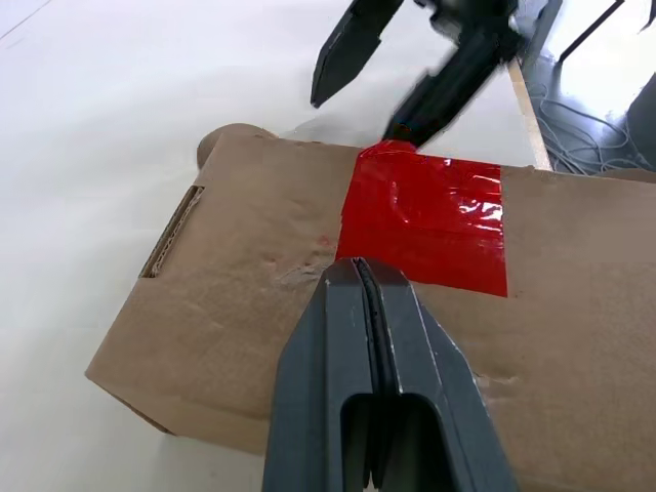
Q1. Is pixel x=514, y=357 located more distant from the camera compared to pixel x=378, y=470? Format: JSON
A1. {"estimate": true}

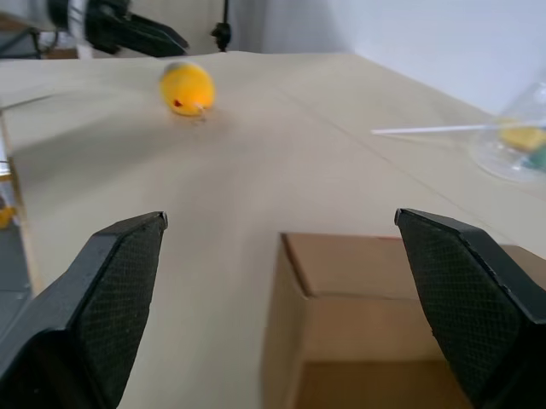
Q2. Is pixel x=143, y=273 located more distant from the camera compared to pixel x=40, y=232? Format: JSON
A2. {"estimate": false}

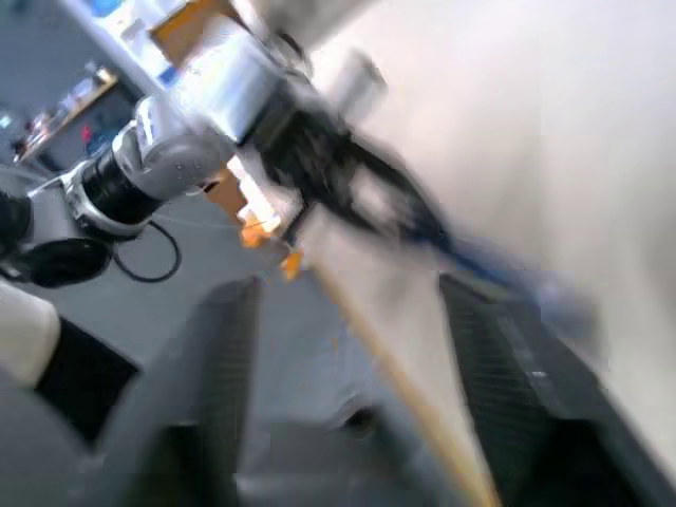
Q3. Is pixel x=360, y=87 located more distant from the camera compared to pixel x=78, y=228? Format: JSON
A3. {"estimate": false}

